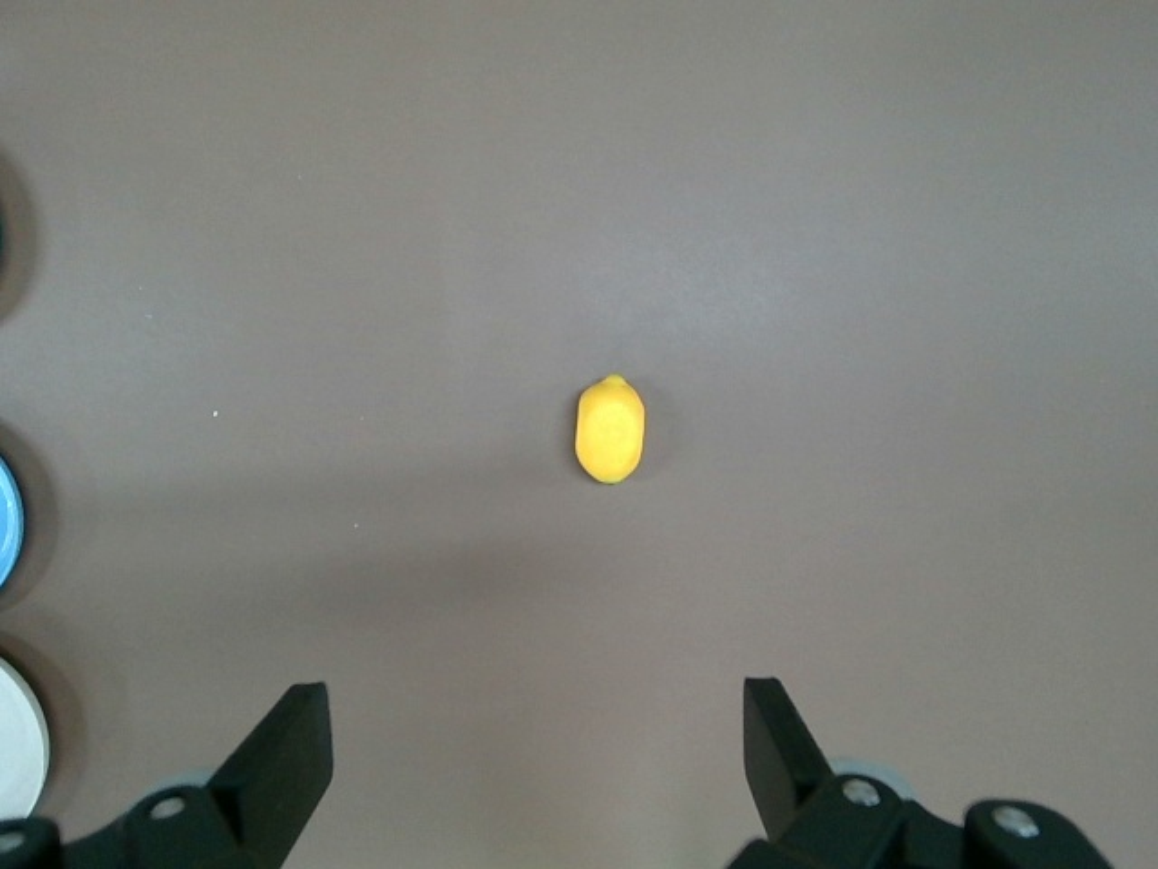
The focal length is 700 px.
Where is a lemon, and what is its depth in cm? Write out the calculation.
Position in the image: (608, 426)
Edge pixels: (609, 377), (609, 482)
Span in pixels = 482 − 377 = 105 px
Physical span ≈ 8.7 cm
Depth = focal length × physical span ÷ span in pixels = 700 × 8.7 ÷ 105 = 58.0 cm
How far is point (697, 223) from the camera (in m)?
0.606
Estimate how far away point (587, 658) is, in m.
0.651
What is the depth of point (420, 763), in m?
0.664
